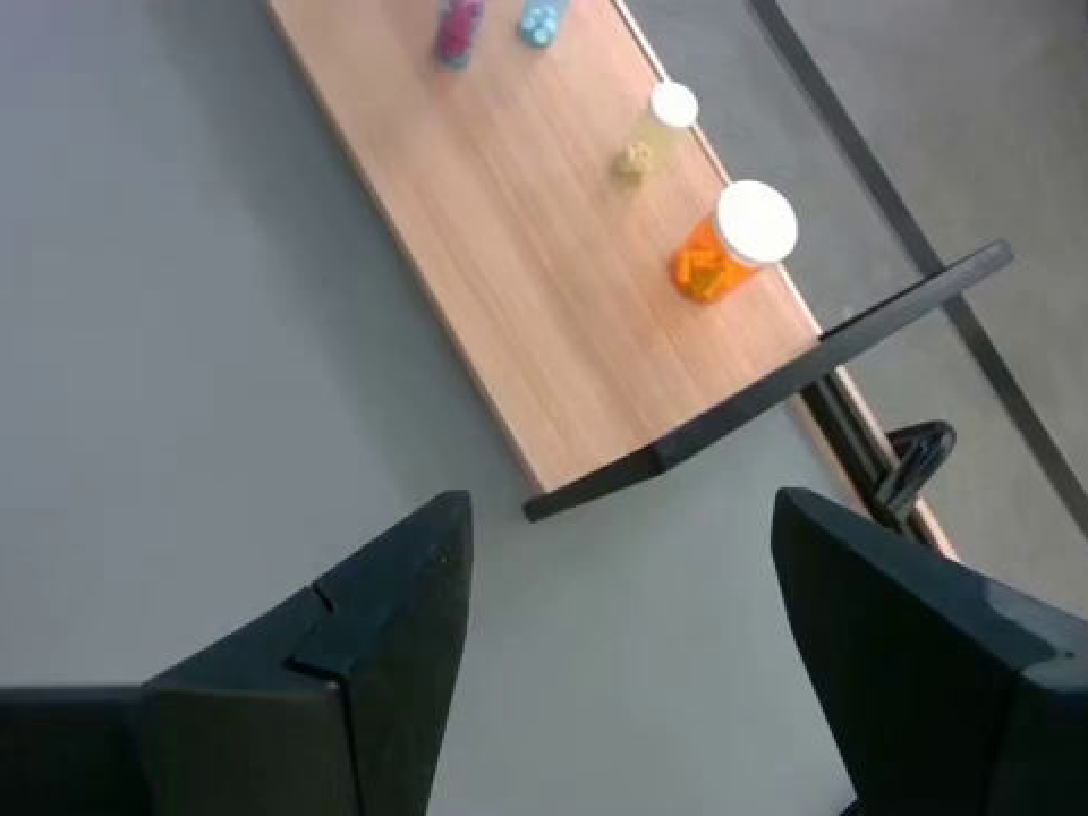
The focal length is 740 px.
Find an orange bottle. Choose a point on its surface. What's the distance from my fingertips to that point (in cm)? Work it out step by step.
Where the fingertips would meet: pixel (638, 531), depth ≈ 10.9 cm
Orange bottle: pixel (740, 241), depth ≈ 36.1 cm
Ahead = object depth - fingertip depth = 36.1 - 10.9 = 25.2 cm
Right of the fingertips ≈ 7.4 cm
Down from the fingertips ≈ -9.9 cm
Total distance = √(ahead² + right² + down²) = √(25.2² + 7.4² + (-9.9)²) = 28.1 cm
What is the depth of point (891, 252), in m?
1.588
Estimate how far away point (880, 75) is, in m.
1.710
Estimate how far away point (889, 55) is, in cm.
173.7
